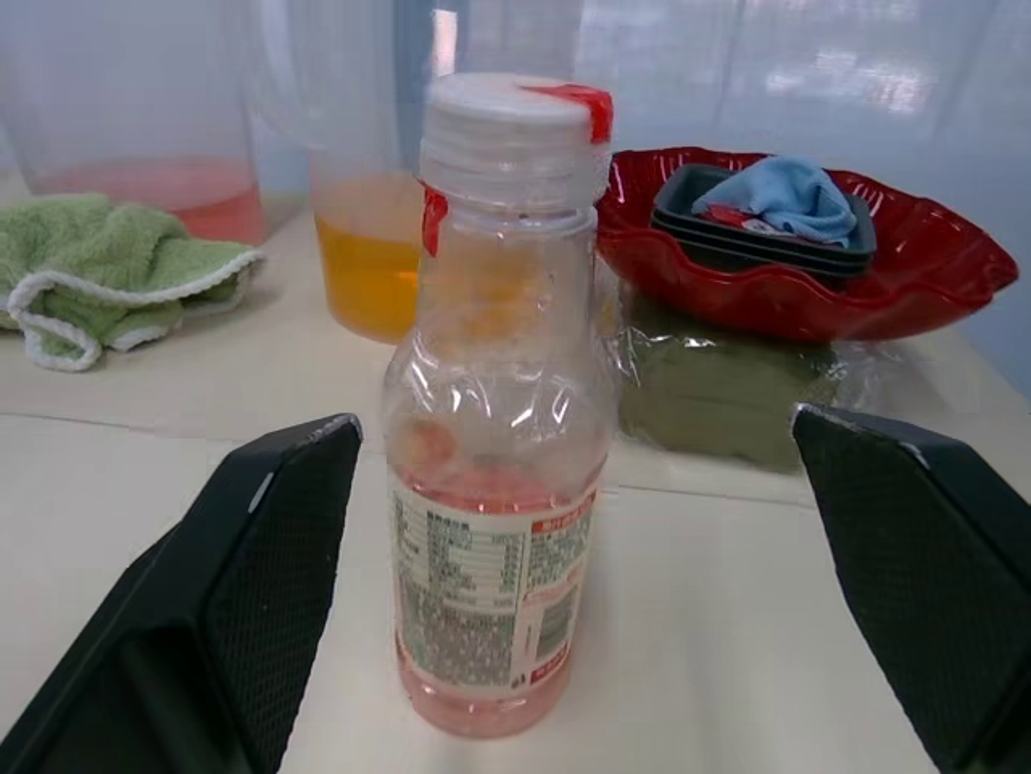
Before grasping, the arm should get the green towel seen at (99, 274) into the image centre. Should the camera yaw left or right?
left

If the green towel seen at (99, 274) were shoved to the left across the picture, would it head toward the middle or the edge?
the edge

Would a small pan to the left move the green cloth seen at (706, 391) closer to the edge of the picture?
yes

